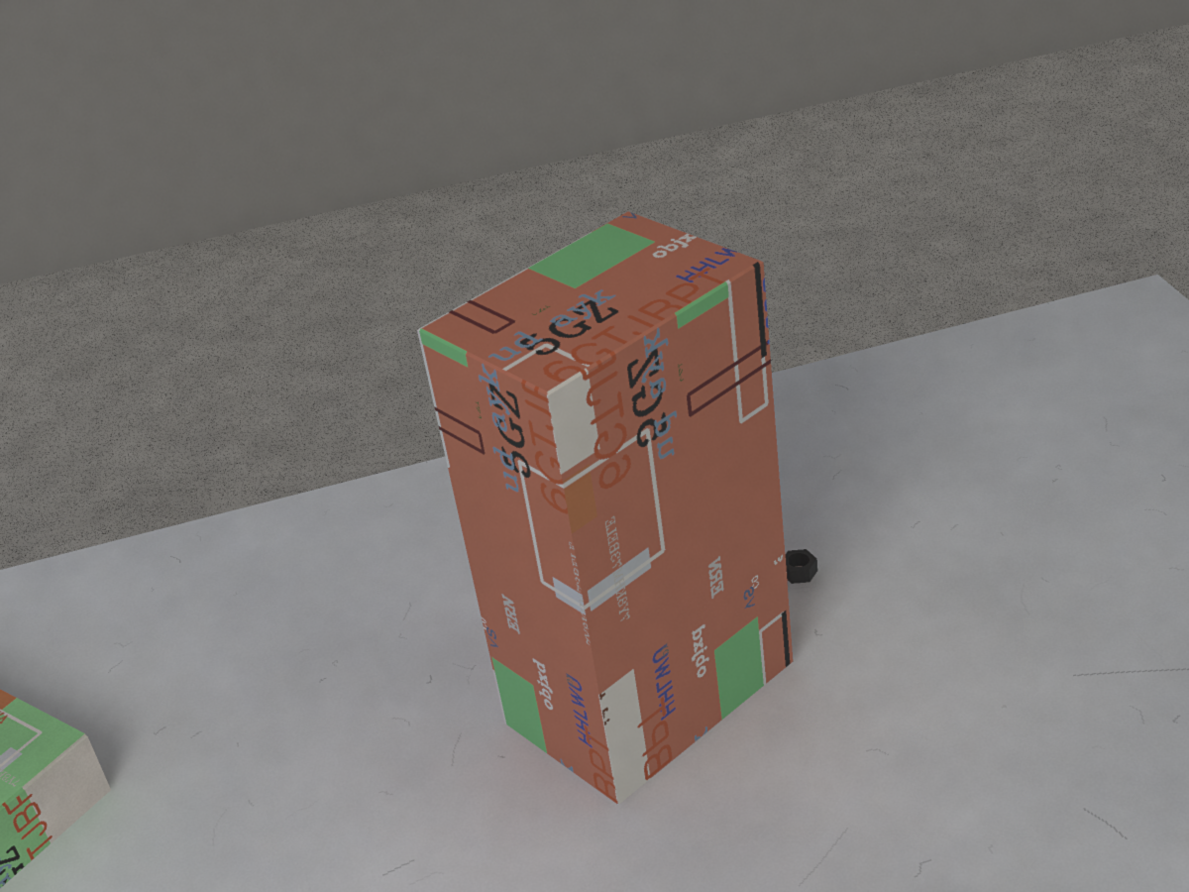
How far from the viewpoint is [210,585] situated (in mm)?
684

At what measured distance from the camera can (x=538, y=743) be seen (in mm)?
580

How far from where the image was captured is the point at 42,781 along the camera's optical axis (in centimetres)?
56.4

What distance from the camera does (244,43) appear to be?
106.63 inches

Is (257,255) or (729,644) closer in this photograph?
(729,644)

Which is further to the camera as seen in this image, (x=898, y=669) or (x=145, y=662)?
(x=145, y=662)

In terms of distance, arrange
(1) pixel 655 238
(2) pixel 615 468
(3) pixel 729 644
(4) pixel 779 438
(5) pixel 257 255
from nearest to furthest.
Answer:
(2) pixel 615 468
(1) pixel 655 238
(3) pixel 729 644
(4) pixel 779 438
(5) pixel 257 255

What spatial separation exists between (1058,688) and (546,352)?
0.236 m

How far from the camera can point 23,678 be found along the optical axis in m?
0.650

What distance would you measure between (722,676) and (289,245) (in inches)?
93.16

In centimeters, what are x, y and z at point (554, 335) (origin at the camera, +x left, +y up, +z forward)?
(1.2, 3.3, 48.1)

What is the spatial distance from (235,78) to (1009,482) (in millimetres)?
2302

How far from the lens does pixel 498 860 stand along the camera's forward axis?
542 mm

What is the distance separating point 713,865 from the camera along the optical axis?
1.736 feet

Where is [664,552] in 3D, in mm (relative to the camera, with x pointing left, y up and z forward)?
(-23, -35, 521)

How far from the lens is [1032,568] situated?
62.7cm

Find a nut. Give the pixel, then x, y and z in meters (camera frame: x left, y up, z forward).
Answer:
(803,561), at (-0.084, -0.046, 0.644)

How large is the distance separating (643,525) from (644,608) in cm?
3.2
